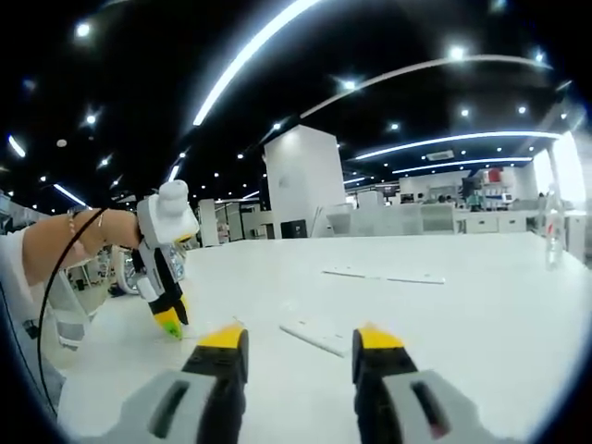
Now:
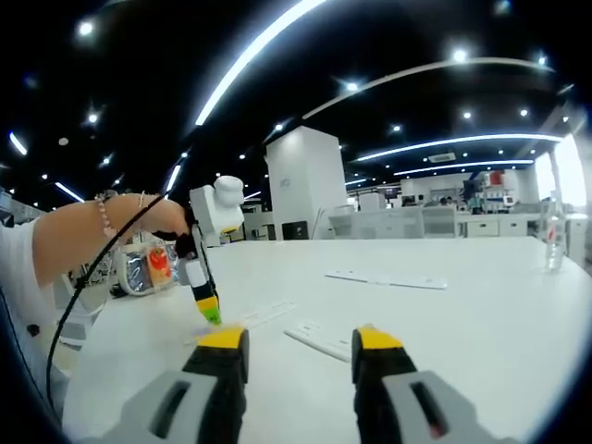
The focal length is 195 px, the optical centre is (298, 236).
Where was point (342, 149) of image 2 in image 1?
[340, 148]
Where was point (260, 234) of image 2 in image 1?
[259, 233]
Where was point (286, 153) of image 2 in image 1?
[284, 152]
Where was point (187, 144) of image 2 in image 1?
[185, 145]
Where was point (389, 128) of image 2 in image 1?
[387, 126]
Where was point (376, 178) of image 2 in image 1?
[374, 177]
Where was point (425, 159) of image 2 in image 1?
[423, 157]
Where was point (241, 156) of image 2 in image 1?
[239, 156]
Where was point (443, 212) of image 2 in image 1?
[442, 209]
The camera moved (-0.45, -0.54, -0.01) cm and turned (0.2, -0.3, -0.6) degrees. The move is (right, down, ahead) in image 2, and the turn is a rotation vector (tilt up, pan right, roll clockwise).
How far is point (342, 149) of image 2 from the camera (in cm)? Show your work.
In image 1: (340, 148)
Lens distortion: too large to triangulate
Depth by eye ≈ 423.6 cm
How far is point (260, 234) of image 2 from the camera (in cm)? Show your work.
In image 1: (259, 233)
Lens distortion: small
Corrected for the turn = (259, 233) rotated by (-0.2, 0.3, 0.6) degrees = (260, 233)
Parallax in y = 233 - 234 = -1 px, too small to triangulate
Depth by eye ≈ 479.5 cm
